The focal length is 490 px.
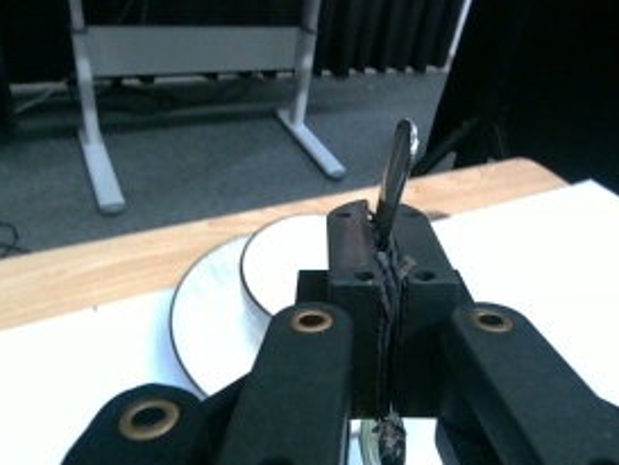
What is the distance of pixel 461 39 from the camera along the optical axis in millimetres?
1493

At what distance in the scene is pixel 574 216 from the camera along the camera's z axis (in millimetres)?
552

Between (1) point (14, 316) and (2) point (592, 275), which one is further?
(2) point (592, 275)

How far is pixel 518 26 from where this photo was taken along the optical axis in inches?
54.34

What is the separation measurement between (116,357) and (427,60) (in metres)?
2.751

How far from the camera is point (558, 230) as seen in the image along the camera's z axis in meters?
0.523

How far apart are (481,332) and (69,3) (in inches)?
61.89

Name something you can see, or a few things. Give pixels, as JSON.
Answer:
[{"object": "spoon", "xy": [397, 175]}]

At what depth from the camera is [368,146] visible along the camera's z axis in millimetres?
1962

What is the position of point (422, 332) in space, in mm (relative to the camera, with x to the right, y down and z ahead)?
(19, 17, 82)

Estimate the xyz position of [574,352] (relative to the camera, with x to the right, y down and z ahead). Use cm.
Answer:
(21.1, 9.6, 38.4)

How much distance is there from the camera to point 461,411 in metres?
0.074

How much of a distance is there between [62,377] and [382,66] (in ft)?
8.332

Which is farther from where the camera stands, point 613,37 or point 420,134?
point 420,134

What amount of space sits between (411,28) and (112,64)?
5.306 feet

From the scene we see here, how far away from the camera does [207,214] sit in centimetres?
146.8

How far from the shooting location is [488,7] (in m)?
1.415

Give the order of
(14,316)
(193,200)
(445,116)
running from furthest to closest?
(445,116) → (193,200) → (14,316)
